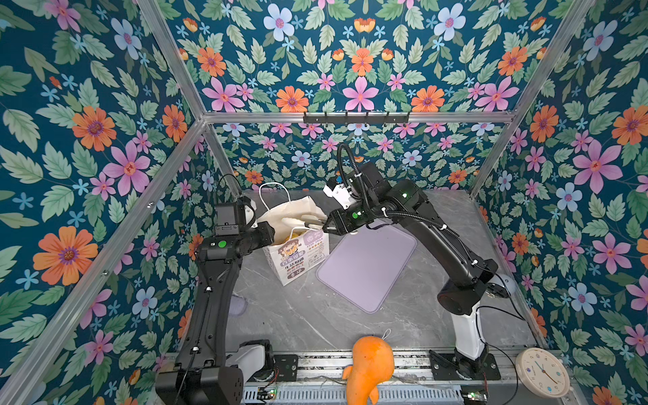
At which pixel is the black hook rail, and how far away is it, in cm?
(326, 119), 93.6 cm
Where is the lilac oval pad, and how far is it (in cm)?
(238, 304), 85.9 cm
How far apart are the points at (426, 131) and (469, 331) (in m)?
0.760
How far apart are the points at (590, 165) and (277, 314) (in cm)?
105.1
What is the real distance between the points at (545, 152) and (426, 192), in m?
0.497
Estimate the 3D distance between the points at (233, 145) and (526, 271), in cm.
128.2
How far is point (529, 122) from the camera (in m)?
0.900
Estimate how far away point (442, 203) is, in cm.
118.5
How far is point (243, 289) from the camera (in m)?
0.927
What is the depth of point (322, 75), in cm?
84.0
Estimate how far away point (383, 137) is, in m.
1.043
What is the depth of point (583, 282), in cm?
71.7
